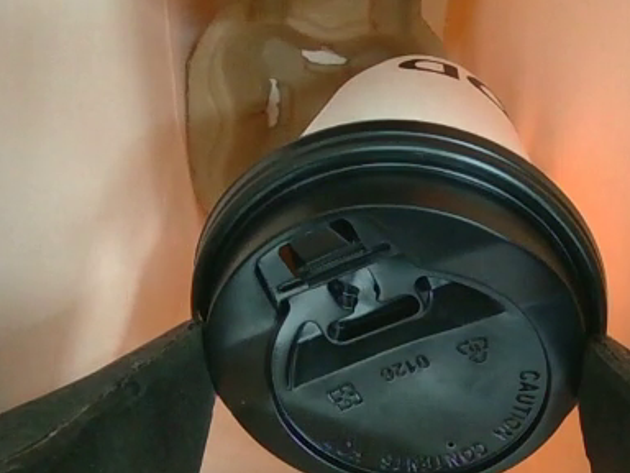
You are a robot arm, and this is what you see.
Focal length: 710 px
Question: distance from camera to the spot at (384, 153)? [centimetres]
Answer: Close to 13.1 centimetres.

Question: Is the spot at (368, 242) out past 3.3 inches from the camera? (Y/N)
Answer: Y

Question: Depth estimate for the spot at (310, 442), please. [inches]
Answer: 5.9 inches, roughly.

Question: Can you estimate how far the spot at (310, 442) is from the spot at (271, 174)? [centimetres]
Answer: roughly 5.8 centimetres

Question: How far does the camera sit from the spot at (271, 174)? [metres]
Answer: It's 0.136 metres away.

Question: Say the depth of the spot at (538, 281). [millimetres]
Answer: Close to 125 millimetres.

